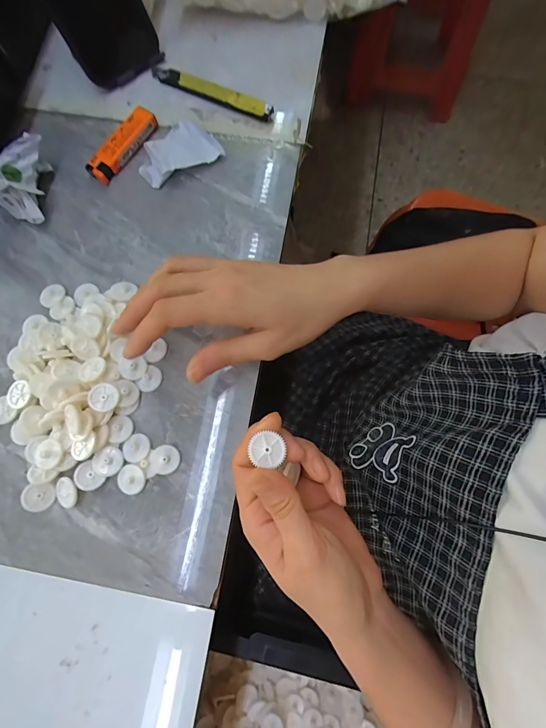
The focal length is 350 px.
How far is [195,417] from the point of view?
0.274m

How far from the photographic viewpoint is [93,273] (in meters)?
0.305

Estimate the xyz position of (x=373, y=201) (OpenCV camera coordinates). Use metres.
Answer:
(0.357, -0.576, 1.228)

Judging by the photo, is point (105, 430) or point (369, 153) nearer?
point (105, 430)

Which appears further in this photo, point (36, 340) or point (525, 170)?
point (525, 170)

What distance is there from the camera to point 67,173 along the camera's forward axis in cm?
33.2

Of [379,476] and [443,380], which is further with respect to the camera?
[379,476]

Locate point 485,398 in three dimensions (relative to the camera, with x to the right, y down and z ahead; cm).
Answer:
(12.6, 2.0, 20.5)

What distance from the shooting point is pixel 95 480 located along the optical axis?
0.838 feet

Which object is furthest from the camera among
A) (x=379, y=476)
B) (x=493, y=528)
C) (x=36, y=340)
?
(x=36, y=340)

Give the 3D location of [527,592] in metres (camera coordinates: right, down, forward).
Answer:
(0.122, 0.109, 0.165)

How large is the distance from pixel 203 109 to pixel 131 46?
0.094m

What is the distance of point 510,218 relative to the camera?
0.541 metres

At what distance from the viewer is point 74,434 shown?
0.838ft

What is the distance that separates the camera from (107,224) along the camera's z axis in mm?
318

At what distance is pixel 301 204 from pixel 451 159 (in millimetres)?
615

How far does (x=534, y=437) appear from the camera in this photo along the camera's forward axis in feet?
0.583

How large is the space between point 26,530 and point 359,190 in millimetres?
1317

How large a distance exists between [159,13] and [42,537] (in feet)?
1.634

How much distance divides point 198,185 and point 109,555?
319 millimetres

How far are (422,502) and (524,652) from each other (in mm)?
80

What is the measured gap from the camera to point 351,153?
1256mm

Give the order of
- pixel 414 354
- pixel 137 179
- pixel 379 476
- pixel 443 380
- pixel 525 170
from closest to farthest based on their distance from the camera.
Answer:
pixel 443 380 < pixel 379 476 < pixel 137 179 < pixel 414 354 < pixel 525 170
